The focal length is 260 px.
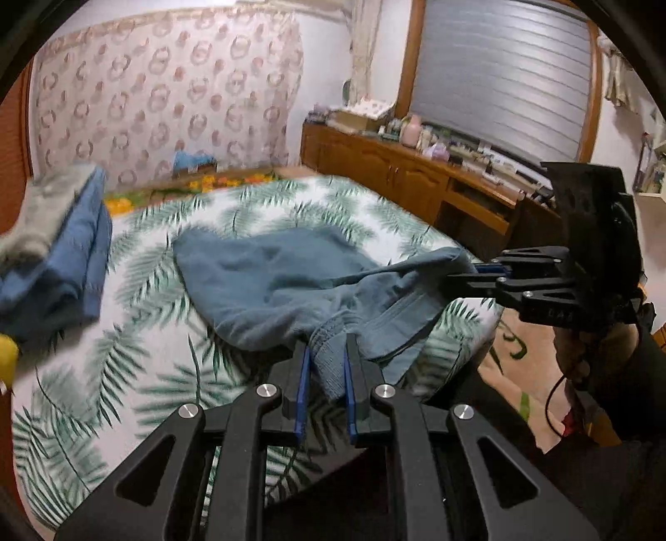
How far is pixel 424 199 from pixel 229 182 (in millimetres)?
1086

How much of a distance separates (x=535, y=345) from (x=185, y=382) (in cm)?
78.9

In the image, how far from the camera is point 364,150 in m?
1.597

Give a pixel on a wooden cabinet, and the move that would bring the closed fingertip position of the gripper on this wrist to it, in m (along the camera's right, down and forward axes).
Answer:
(396, 170), offset (0.426, -0.720, 1.334)

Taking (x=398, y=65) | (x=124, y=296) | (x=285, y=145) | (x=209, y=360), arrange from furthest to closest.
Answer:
(x=285, y=145) → (x=398, y=65) → (x=124, y=296) → (x=209, y=360)

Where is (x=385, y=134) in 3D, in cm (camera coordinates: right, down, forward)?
(42.7, -107.8, 164.7)

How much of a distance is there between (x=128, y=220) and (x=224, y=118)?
67.42 inches

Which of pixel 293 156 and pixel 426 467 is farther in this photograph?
pixel 293 156

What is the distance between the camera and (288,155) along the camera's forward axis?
2.052 metres

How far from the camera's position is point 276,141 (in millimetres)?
1897

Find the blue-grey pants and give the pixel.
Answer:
[283, 283]

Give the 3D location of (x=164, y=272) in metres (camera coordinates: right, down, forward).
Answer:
(-0.190, -0.010, 0.258)

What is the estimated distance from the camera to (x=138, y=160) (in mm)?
1333

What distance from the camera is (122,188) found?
1.356 meters

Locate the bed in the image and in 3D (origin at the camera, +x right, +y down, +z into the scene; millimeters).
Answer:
[124, 374], at (-169, 78, 154)

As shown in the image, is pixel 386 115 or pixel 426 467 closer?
pixel 426 467

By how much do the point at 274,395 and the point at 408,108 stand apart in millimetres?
2177

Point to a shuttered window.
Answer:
[499, 70]

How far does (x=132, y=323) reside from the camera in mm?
194

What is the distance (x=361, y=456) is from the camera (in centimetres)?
15.2

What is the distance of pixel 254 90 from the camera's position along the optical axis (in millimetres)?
1527
